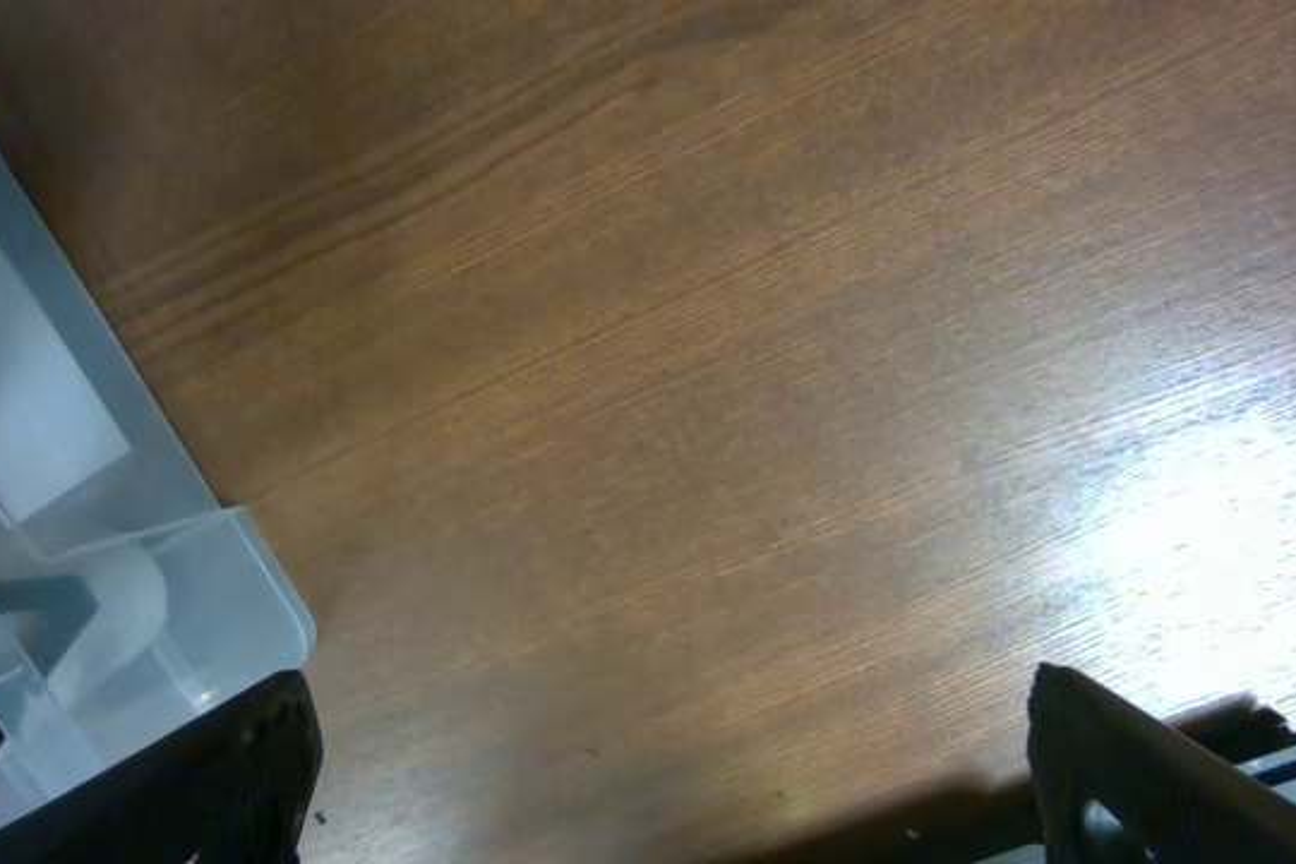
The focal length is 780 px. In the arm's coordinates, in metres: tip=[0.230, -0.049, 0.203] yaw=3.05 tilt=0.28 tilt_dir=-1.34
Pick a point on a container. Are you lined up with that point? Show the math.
Container: pixel (51, 493)
Where the gripper would land: (707, 431)
Gap right in the picture ≈ -0.281 m
Gap up in the picture ≈ -0.033 m
Picture right, in the arm's axes = (cos(yaw), sin(yaw)) = (cos(3.05), sin(3.05)) = (-0.996, 0.091)
Picture up, in the arm's axes = (-sin(yaw), cos(yaw)) = (-0.091, -0.996)
Move = gap right × picture right + gap up × picture up = -0.281 × (-0.996, 0.091) + (-0.033) × (-0.091, -0.996) = (0.283, 0.007) m
New position = tip + move = (0.230, -0.049) + (0.283, 0.007) = (0.513, -0.042) m
Length of the move = √(0.283² + 0.007²) = 0.283 m
Lined up (within 0.02 m)? 0.283 ≥ 0.02, so no
